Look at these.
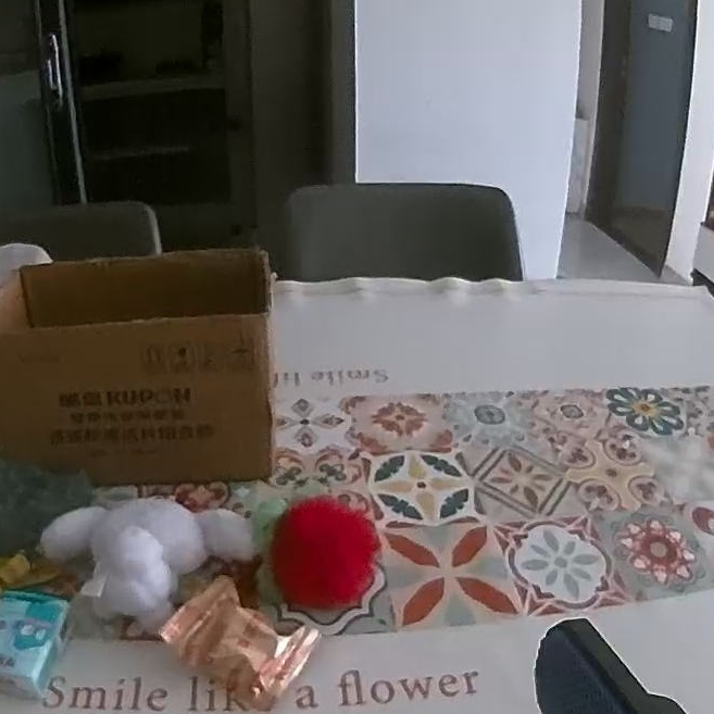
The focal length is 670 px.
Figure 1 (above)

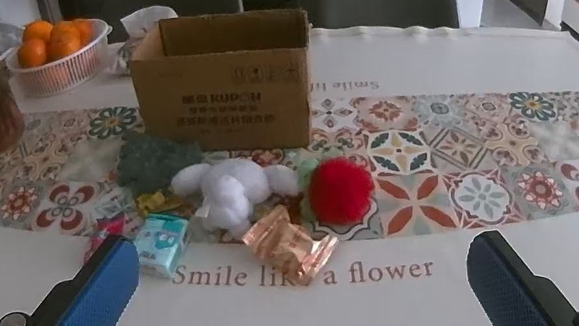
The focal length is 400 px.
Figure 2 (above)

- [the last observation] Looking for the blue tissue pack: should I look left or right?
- Left.
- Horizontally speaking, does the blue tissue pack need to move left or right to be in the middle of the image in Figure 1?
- Right.
